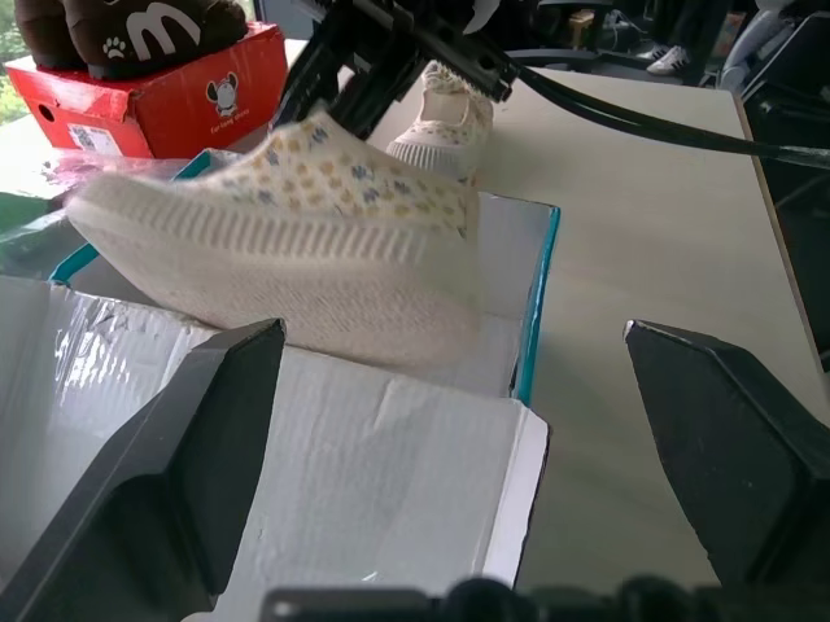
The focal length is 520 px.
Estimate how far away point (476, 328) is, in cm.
18.2
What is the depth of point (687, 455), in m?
0.081
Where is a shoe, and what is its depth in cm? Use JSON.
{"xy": [320, 233], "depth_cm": 16.2}
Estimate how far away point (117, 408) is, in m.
0.187
